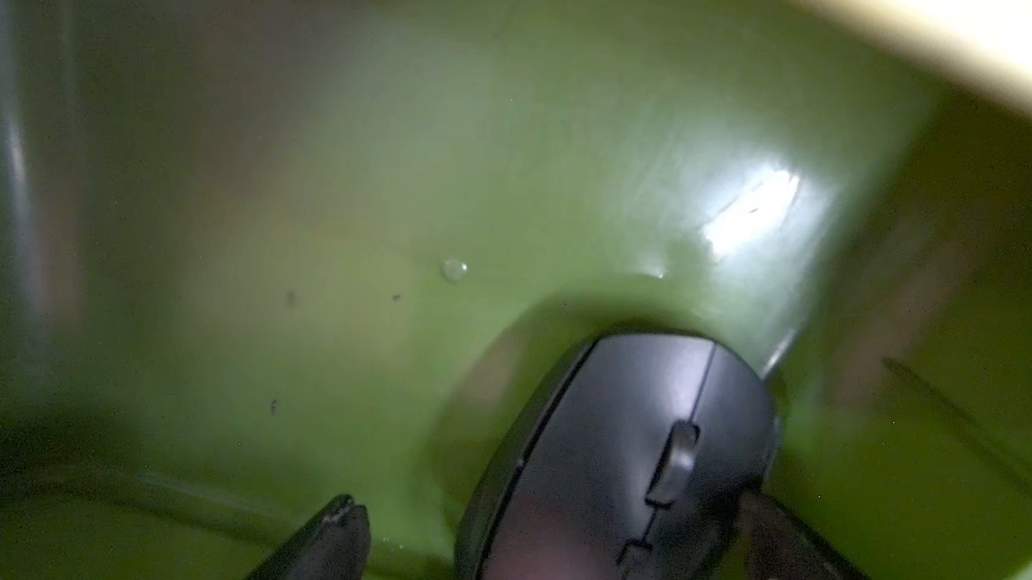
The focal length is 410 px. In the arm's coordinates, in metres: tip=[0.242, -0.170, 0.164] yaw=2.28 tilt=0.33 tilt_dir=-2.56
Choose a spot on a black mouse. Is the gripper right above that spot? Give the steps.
Black mouse: pixel (622, 484)
Going straight down, the gripper lands at: (548, 519)
Error right in the image ≈ 0.016 m
Error up in the image ≈ 0.009 m
Image right, in the arm's axes = (cos(yaw), sin(yaw)) = (cos(2.28), sin(2.28)) = (-0.651, 0.759)
Image up, in the arm's axes = (-sin(yaw), cos(yaw)) = (-0.759, -0.651)
Move = error right * image right + error up * image up = 0.016 * (-0.651, 0.759) + 0.009 * (-0.759, -0.651) = (-0.017, 0.006) m
Target = tip + move = (0.242, -0.170) + (-0.017, 0.006) = (0.225, -0.164) m
Length of the move = sqrt((-0.017)^2 + 0.006^2) = 0.018 m
Lined up (within 0.02 m)? 0.018 < 0.02, so yes
